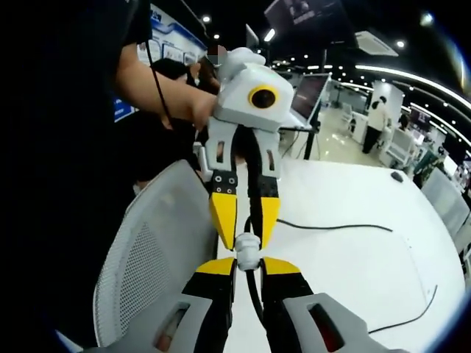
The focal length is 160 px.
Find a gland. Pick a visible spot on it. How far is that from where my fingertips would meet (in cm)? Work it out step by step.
Where the fingertips would meet: pixel (246, 253), depth ≈ 12.5 cm
Gland: pixel (248, 251), depth ≈ 11.4 cm
Forward = object depth − fingertip depth = 11.4 − 12.5 = -1.1 cm
Right of the fingertips ≈ 0.1 cm
Down from the fingertips ≈ -0.8 cm
Total distance = √(forward² + right² + down²) = √((-1.1)² + 0.1² + (-0.8)²) = 1.4 cm
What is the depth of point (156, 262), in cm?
20.6
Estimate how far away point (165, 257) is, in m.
0.227
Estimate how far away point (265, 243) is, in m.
0.129
